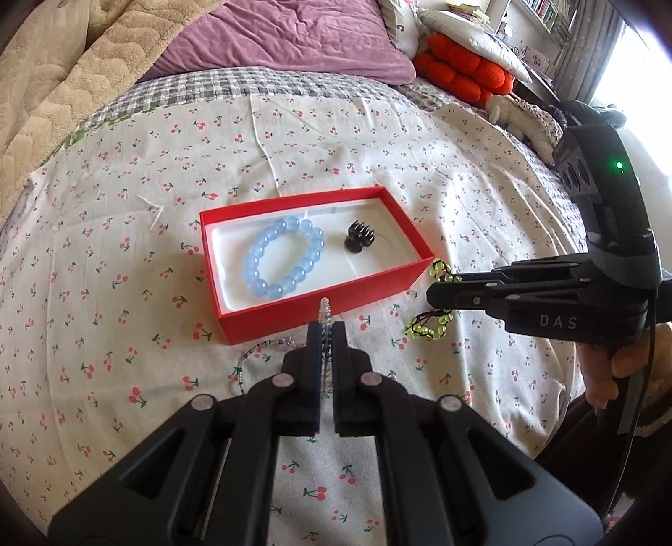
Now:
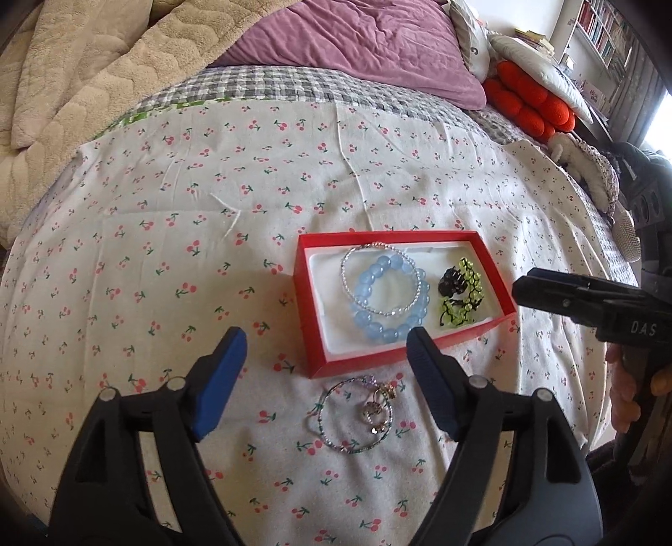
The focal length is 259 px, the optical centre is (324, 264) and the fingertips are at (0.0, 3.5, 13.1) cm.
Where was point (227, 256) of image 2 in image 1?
[151, 246]
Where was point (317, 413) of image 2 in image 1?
[238, 376]
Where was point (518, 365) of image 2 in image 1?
[454, 312]
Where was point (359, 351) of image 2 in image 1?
[247, 308]
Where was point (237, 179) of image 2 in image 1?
[159, 179]
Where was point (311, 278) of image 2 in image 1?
[211, 250]
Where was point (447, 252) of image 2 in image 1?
[355, 210]
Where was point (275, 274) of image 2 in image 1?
[191, 254]
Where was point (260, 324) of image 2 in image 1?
[178, 298]
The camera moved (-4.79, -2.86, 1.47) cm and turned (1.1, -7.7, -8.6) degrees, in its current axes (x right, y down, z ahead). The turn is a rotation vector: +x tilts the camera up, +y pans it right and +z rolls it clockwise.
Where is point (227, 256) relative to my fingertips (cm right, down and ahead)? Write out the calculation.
In image 1: (151, 246)
Lens distortion: too large to triangulate
Estimated depth: about 21.2 cm
Right of the camera: about -8.4 cm
Down from the camera: about -0.7 cm
From the fingertips = (right, down, depth) - fingertips = (-8.4, -0.7, 21.2) - (0.0, 3.5, 13.1) = (-8.4, -4.2, 8.1) cm
Would the fingertips close on that exact spot? no
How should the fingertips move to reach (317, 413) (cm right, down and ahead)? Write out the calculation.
In image 1: (238, 376)
Lens distortion: too large to triangulate
Estimated depth: about 16.4 cm
Right of the camera: about -0.5 cm
Down from the camera: about 10.6 cm
From the fingertips = (right, down, depth) - fingertips = (-0.5, 10.6, 16.4) - (0.0, 3.5, 13.1) = (-0.5, 7.1, 3.3) cm
Would the fingertips close on that exact spot? no
